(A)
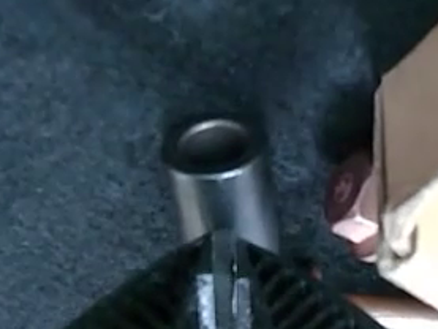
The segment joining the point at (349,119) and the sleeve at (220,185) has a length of 3.3 centimeters.
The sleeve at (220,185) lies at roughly 14.8 centimeters from the camera.
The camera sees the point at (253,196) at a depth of 15.2 centimeters.
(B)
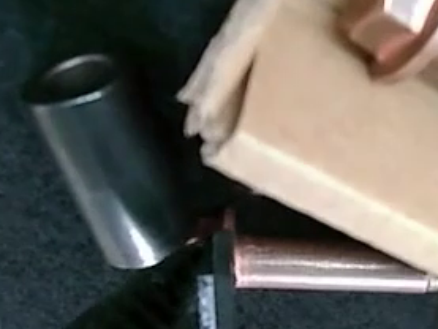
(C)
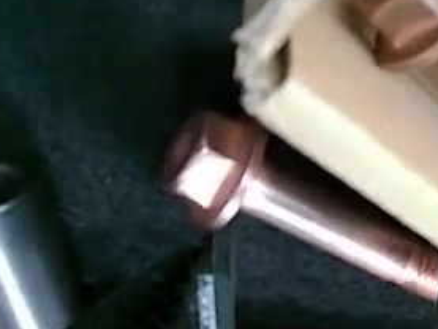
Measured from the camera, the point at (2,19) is 13.0 centimeters away.
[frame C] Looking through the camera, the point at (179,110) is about 13.6 centimeters away.
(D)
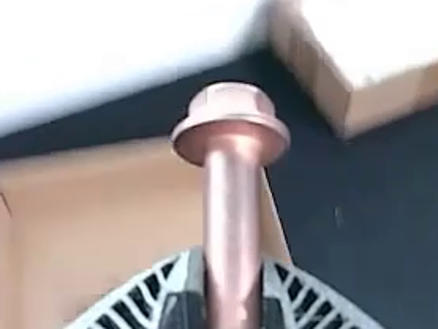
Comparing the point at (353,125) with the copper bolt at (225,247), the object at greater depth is the point at (353,125).
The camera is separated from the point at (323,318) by 11.0 centimeters.
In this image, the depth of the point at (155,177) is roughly 51.1 centimeters.
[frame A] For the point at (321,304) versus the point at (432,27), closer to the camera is the point at (321,304).
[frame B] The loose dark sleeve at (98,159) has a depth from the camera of 13.1 centimeters.
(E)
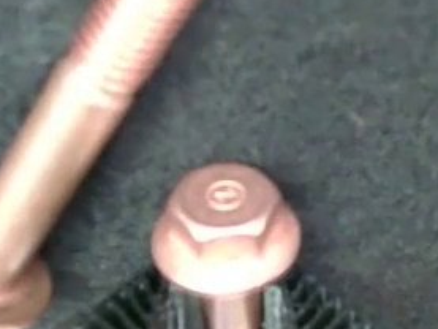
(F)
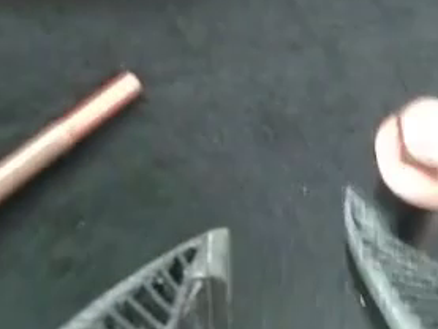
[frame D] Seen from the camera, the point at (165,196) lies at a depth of 51.4 centimeters.
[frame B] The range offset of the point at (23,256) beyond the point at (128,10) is 3.1 centimeters.
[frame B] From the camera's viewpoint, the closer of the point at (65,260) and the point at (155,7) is the point at (155,7).
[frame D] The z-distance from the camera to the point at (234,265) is 13.0 centimeters.
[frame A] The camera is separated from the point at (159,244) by 17.7 centimeters.
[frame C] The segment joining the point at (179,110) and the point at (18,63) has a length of 2.9 centimeters.
